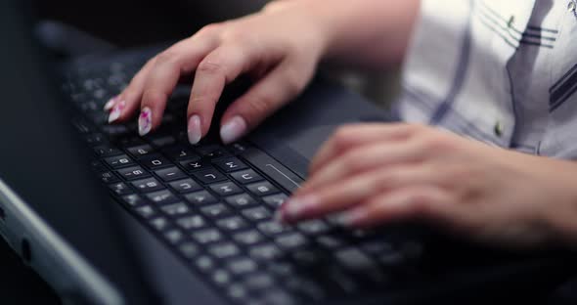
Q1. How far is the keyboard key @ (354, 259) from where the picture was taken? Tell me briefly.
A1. Roughly 48.4 centimetres from the viewpoint.

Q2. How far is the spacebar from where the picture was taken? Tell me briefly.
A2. Roughly 58.3 centimetres from the viewpoint.

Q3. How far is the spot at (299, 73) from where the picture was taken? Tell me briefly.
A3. Roughly 68.5 centimetres from the viewpoint.

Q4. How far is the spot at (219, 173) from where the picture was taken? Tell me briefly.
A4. Roughly 56.9 centimetres from the viewpoint.

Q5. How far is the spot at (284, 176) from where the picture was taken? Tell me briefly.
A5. Roughly 57.7 centimetres from the viewpoint.

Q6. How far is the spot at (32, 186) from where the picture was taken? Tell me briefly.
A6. Roughly 48.9 centimetres from the viewpoint.

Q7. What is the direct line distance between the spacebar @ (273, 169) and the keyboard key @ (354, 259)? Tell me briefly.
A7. roughly 11.5 centimetres

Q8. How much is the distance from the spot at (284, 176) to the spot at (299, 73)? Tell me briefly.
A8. Close to 12.8 centimetres.

